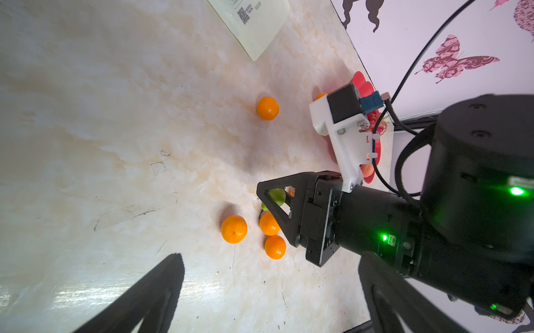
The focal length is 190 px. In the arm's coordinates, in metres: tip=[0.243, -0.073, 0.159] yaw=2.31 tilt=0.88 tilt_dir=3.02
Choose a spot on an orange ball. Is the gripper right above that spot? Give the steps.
Orange ball: pixel (234, 224)
Going straight down, the gripper lands at: (174, 215)
Error right in the image ~ 0.063 m
Error up in the image ~ -0.017 m
Image right, in the arm's axes = (cos(yaw), sin(yaw)) = (cos(2.31), sin(2.31)) = (-0.674, 0.739)
Image up, in the arm's axes = (-sin(yaw), cos(yaw)) = (-0.739, -0.674)
Move = error right * image right + error up * image up = 0.063 * (-0.674, 0.739) + (-0.017) * (-0.739, -0.674) = (-0.030, 0.058) m
Target = tip + move = (0.243, -0.073) + (-0.030, 0.058) = (0.213, -0.015) m
Length of the move = sqrt((-0.030)**2 + 0.058**2) = 0.065 m
Lined up (within 0.02 m)? 0.065 >= 0.02, so no
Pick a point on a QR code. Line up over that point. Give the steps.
QR code: pixel (242, 13)
Going straight down, the gripper lands at: (174, 215)
Error right in the image ~ 0.073 m
Error up in the image ~ 0.248 m
Image right, in the arm's axes = (cos(yaw), sin(yaw)) = (cos(2.31), sin(2.31)) = (-0.674, 0.739)
Image up, in the arm's axes = (-sin(yaw), cos(yaw)) = (-0.739, -0.674)
Move = error right * image right + error up * image up = 0.073 * (-0.674, 0.739) + 0.248 * (-0.739, -0.674) = (-0.232, -0.113) m
Target = tip + move = (0.243, -0.073) + (-0.232, -0.113) = (0.011, -0.186) m
Length of the move = sqrt((-0.232)**2 + (-0.113)**2) = 0.258 m
Already lined up (within 0.02 m)? 0.258 >= 0.02, so no
